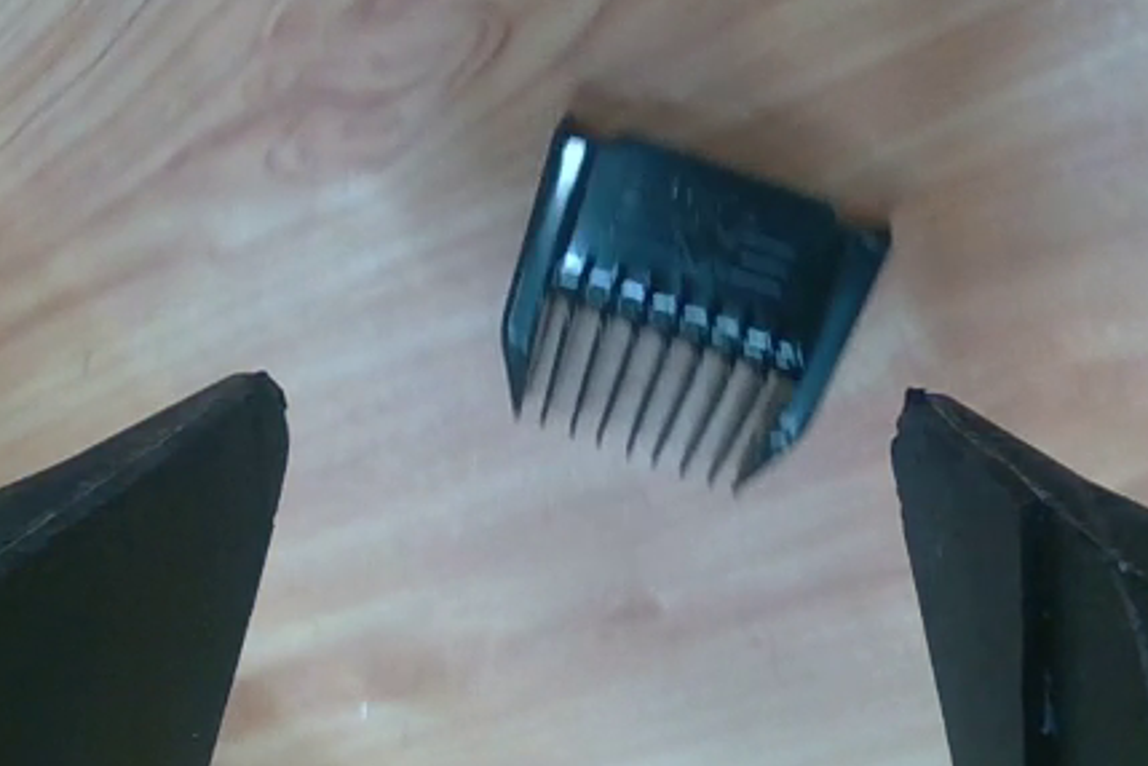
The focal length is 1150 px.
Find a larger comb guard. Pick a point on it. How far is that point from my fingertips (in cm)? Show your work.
Where the fingertips would meet: at (584, 406), depth ≈ 14.9 cm
Larger comb guard: at (710, 271), depth ≈ 16.1 cm
Ahead = object depth − fingertip depth = 16.1 − 14.9 = 1.2 cm
Right of the fingertips ≈ 1.7 cm
Down from the fingertips ≈ -1.7 cm
Distance = √(ahead² + right² + down²) = √(1.2² + 1.7² + (-1.7)²) = 2.7 cm
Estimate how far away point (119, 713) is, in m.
0.103
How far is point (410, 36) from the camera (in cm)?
16.5
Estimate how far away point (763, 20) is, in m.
0.156
